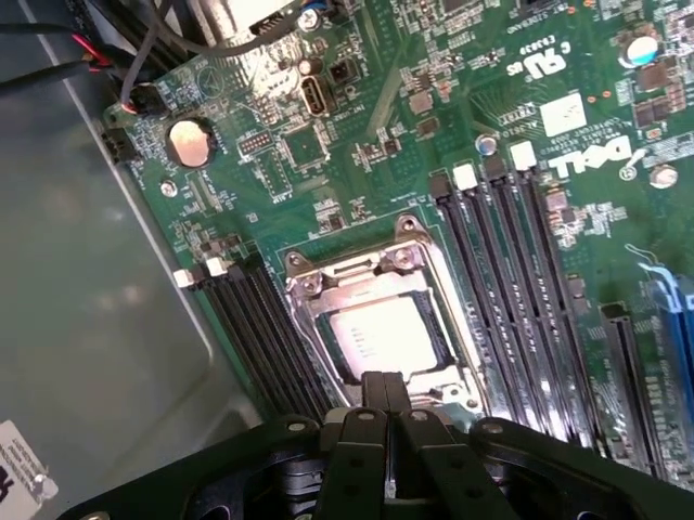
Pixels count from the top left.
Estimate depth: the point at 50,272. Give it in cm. 16.0cm
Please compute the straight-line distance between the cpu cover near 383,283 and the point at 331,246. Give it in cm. 2.9cm
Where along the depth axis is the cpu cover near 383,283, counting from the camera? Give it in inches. 7.3in
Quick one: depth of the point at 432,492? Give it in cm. 7.9cm
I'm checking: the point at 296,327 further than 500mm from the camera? no
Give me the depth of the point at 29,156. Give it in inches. 6.5in
